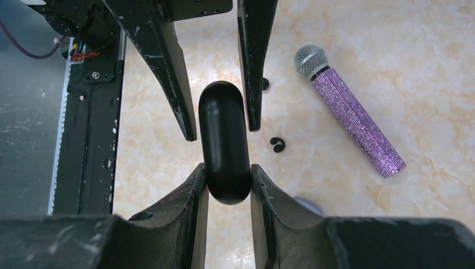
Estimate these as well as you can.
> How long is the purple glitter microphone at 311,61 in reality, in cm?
Around 23.2cm.
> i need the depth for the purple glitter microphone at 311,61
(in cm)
Around 37.6cm.
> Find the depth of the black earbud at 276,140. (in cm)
Around 40.6cm.
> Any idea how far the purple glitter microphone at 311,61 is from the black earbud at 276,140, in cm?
Around 13.6cm.
